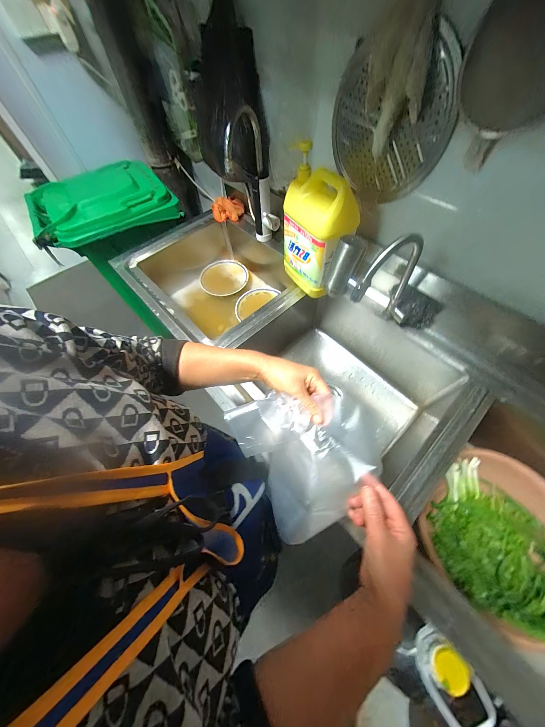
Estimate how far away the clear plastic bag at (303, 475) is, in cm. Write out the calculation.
Edges: (271, 392), (334, 524)
Actual size ≈ 20.8 cm
Apparent size = √((334 − 271)² + (524 − 392)²) = 146 px
Focal length ≈ 230 px
Depth = focal length × actual size ÷ apparent size = 230 × 20.8 ÷ 146 = 32.8 cm
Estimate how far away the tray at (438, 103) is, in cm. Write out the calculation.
Edges: (442, 14), (361, 203)
Actual size ≈ 42.4 cm
Apparent size = √((442 − 361)² + (203 − 14)²) = 206 px
Depth = focal length × actual size ÷ apparent size = 230 × 42.4 ÷ 206 = 47.3 cm
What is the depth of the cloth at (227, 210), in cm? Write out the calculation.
Edges: (211, 210), (244, 210)
Actual size ≈ 13.5 cm
Apparent size = 244 − 211 = 33 px
Depth = focal length × actual size ÷ apparent size = 230 × 13.5 ÷ 33 = 94.1 cm
